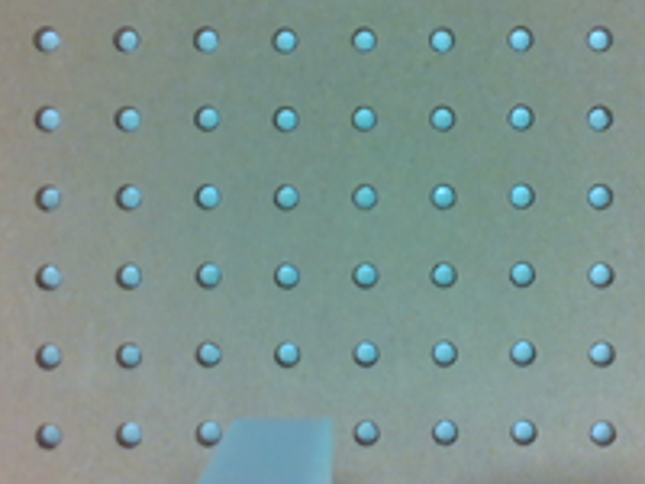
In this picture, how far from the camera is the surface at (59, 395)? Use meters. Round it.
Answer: 0.33 m or so.
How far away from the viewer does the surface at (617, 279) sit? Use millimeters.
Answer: Roughly 316 mm.
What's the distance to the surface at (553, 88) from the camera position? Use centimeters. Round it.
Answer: It's 31 cm away.
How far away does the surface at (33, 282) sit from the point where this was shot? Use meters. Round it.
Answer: 0.33 m from the camera.
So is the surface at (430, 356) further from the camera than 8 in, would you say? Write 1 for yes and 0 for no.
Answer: 1
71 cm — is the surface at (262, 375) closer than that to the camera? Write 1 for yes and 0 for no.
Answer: 1
